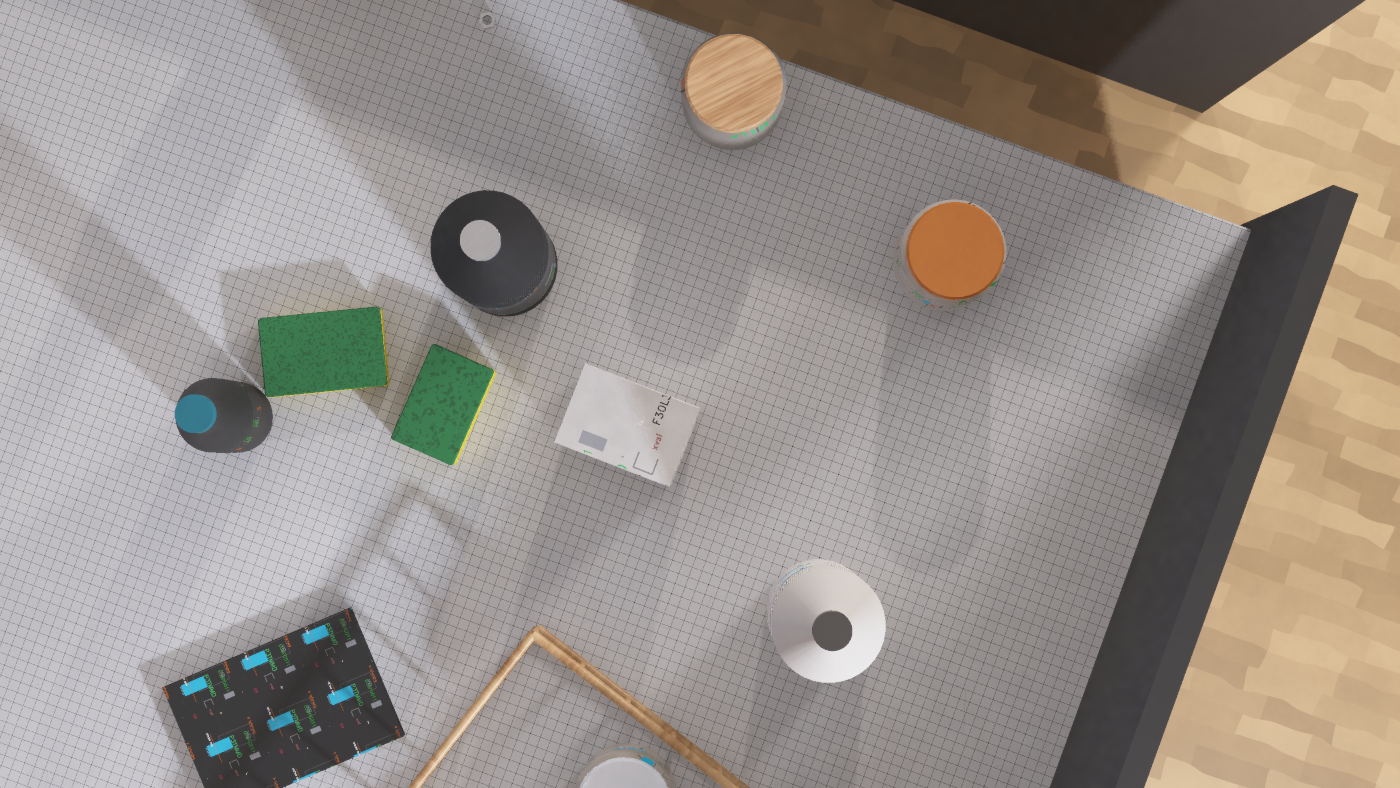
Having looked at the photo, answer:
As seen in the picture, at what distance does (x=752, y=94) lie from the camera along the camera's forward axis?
8.486ft

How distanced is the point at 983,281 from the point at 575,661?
1.490 ft

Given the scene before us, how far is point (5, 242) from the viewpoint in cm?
271.5

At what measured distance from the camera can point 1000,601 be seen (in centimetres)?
270.7

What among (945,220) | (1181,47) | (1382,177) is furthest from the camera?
(1382,177)

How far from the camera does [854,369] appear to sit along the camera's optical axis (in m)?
2.711

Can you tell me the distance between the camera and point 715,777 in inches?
103.03

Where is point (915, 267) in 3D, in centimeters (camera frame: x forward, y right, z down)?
(257.5, 17.3, -10.2)

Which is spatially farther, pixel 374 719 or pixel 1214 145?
pixel 1214 145

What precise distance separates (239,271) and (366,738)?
16.08 inches

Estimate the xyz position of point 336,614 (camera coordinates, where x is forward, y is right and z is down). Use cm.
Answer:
(269.3, -30.5, 18.5)

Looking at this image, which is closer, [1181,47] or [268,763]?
[268,763]

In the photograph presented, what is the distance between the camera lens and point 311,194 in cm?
271.5

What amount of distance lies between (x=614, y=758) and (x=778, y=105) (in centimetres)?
54.7

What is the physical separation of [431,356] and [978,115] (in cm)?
107.6

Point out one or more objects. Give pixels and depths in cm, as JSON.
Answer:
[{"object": "bottle", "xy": [493, 253], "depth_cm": 240.2}]

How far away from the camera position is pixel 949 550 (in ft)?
8.885

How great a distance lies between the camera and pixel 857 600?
2.448m
